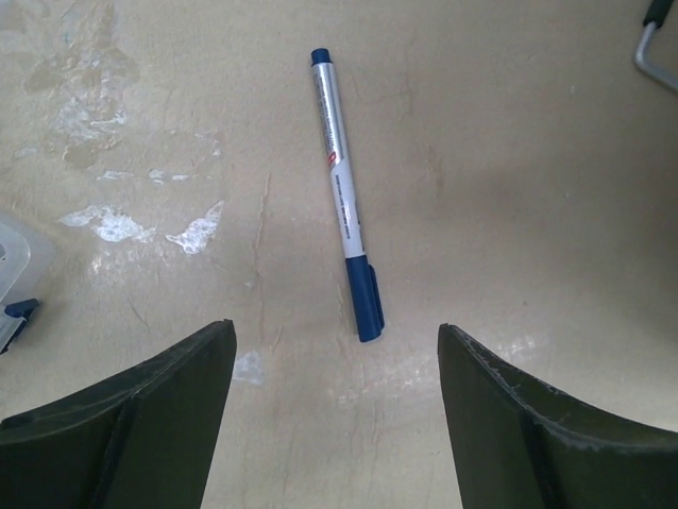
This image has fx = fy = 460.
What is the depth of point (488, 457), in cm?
9.3
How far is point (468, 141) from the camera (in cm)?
23.6
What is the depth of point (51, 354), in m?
0.209
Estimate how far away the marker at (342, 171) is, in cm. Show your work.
Physical size: about 14.1 cm
Opposite edges: (321, 49), (373, 339)
Size in pixels = sqrt((373 - 321)^2 + (339 - 49)^2) = 295 px
Depth = focal length * physical size / size in pixels = 460 * 14.1 / 295 = 22.0 cm
